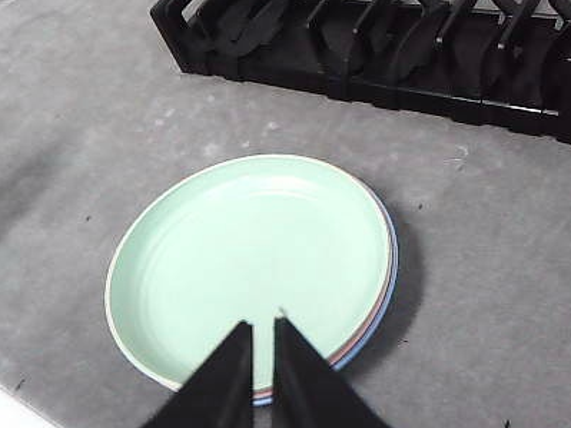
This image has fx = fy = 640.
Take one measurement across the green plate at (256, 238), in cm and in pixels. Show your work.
True span ≈ 20.5 cm
Edge pixels: (116, 341), (381, 209)
Apparent span = sqrt((381 - 116)^2 + (341 - 209)^2) = 296 px
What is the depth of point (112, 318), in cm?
45.8
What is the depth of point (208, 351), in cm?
44.2
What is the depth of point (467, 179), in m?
0.473
